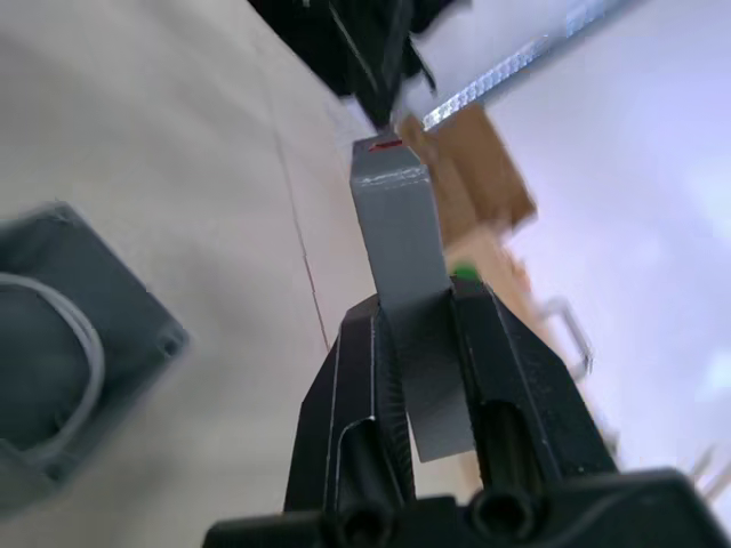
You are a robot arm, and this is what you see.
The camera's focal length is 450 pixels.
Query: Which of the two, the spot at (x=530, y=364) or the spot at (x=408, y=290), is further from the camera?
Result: spot at (x=408, y=290)
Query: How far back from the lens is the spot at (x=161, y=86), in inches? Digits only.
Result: 11.0
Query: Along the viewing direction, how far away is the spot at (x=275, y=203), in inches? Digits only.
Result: 13.9
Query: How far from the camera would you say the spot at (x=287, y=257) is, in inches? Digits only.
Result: 13.0
